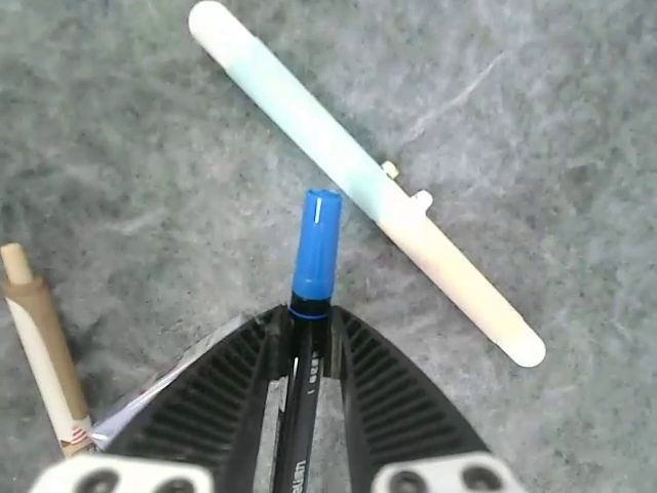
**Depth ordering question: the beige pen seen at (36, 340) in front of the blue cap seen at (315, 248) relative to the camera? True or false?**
false

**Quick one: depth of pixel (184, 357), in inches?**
Its depth is about 6.2 in.

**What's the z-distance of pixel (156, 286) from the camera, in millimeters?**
It's about 151 mm away.

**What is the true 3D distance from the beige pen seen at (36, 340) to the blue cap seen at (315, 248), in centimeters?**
I'd say 9.9 cm.

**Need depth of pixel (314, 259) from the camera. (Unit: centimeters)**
Close to 12.1 cm.

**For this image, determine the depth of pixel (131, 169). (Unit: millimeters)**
Its depth is about 141 mm.

